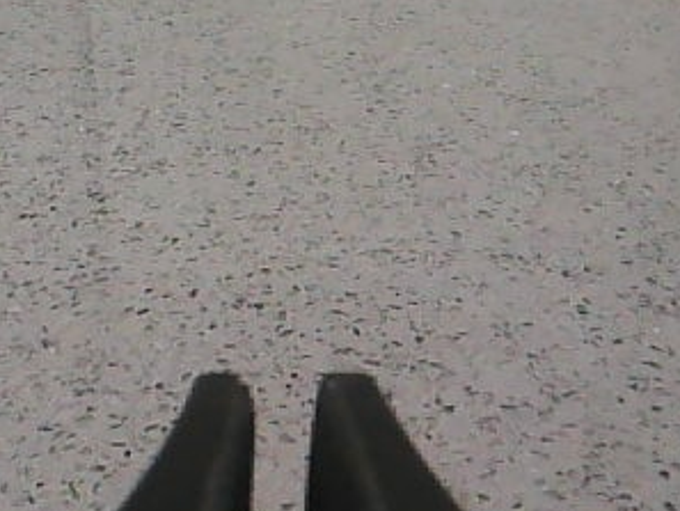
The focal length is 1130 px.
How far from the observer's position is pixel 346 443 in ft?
0.32

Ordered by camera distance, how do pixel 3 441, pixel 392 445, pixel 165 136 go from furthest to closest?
1. pixel 165 136
2. pixel 3 441
3. pixel 392 445

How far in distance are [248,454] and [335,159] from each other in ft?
0.71

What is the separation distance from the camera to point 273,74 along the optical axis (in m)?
0.35

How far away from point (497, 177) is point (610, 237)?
3.6cm

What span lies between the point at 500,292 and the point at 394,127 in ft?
0.27

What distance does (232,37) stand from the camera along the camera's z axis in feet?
1.24

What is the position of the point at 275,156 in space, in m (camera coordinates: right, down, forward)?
(-0.018, -0.027, 0.310)

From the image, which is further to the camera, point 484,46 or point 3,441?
point 484,46

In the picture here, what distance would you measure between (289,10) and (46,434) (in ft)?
0.74

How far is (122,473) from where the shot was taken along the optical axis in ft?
0.69

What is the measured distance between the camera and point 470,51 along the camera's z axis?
0.38 m

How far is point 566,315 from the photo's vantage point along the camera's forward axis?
25.8cm

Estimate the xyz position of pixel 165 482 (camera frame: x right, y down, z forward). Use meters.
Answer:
(-0.014, 0.018, 0.090)

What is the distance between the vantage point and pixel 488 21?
0.40 meters

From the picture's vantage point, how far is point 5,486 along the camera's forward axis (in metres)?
0.20

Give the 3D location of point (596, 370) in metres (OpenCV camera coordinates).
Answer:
(0.053, 0.023, 0.243)

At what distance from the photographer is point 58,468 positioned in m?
0.21

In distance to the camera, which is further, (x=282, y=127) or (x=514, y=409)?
(x=282, y=127)

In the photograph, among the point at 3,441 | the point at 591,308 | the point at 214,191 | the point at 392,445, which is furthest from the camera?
the point at 214,191

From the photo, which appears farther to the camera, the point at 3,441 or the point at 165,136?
the point at 165,136

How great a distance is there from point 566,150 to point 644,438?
117 millimetres

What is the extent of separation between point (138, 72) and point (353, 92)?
0.225 ft
